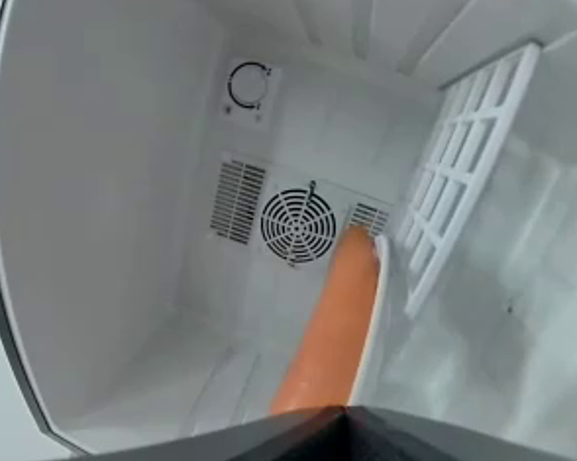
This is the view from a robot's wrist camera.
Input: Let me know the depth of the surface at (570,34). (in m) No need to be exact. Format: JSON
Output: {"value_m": 0.08}
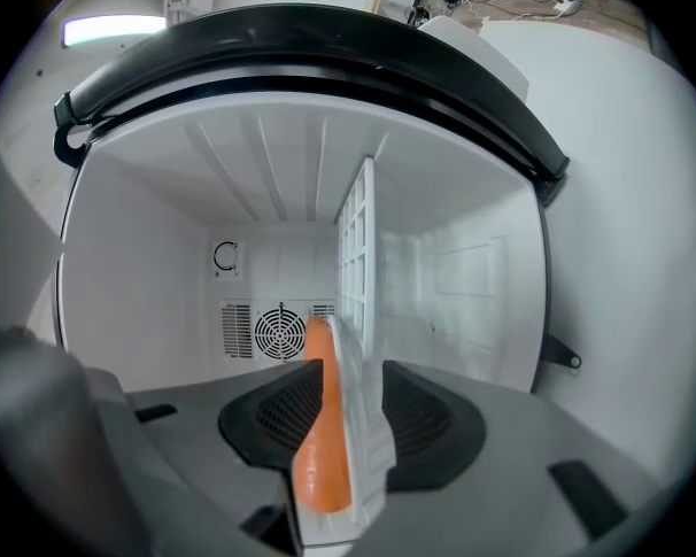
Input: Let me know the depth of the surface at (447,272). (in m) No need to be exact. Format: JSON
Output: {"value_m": 0.25}
